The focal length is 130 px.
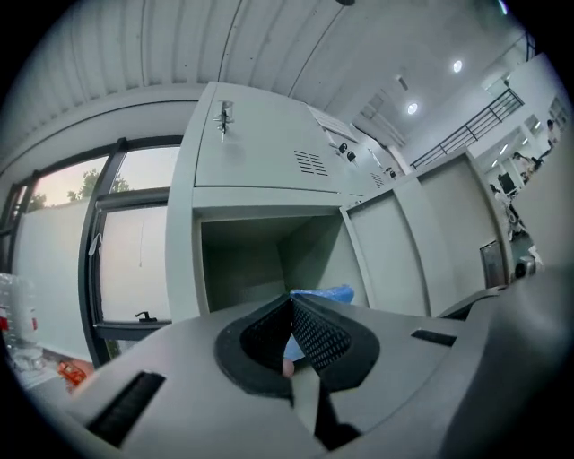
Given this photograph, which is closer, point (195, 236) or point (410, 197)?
point (195, 236)

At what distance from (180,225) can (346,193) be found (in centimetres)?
29.4

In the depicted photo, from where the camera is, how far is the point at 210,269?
17.95 inches

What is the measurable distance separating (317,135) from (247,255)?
0.491m

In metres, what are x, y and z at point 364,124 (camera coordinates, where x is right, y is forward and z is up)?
(2.526, 3.483, 3.491)

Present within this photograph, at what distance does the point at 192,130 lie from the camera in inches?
6.74

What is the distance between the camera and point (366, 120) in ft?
11.057

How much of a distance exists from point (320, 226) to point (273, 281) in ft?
1.120

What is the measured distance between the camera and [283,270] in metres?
0.568

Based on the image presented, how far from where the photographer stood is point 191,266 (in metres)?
0.118

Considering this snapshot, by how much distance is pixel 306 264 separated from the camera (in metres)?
0.412

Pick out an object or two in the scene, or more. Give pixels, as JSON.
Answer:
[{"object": "packet", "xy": [327, 293]}]

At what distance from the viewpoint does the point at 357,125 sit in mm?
3525

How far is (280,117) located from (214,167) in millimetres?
245

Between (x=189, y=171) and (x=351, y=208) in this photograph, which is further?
(x=351, y=208)

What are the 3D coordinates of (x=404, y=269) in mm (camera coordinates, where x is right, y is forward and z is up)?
(186, 175, -66)

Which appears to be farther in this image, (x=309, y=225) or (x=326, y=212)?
(x=309, y=225)

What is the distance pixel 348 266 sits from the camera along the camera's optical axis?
0.264 meters
